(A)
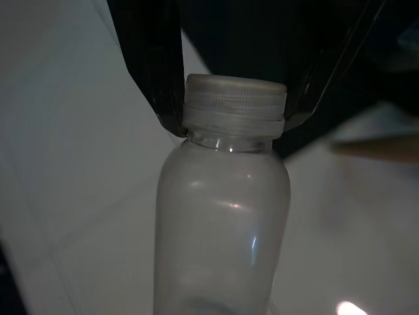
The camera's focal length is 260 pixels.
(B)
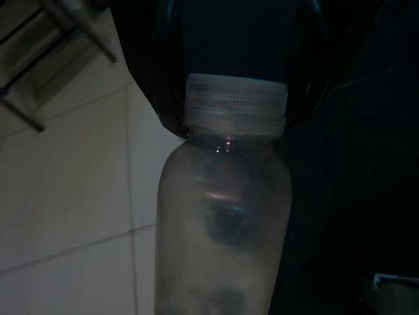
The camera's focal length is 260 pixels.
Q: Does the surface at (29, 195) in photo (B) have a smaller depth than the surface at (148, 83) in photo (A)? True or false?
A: False
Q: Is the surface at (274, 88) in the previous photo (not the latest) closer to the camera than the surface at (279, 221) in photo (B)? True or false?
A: True
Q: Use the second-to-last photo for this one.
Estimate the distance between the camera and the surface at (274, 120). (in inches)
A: Approx. 3.2 in
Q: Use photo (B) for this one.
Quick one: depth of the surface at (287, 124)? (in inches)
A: Approx. 3.4 in
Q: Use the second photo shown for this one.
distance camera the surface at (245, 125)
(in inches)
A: Approx. 3.1 in
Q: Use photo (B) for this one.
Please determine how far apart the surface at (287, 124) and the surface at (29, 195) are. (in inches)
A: Approx. 39.7 in
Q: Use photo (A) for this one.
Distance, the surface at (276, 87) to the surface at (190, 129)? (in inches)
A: Approx. 1.2 in
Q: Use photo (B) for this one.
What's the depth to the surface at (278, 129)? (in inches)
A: Approx. 3.2 in
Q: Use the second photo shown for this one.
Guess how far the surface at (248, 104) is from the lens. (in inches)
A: Approx. 3.0 in
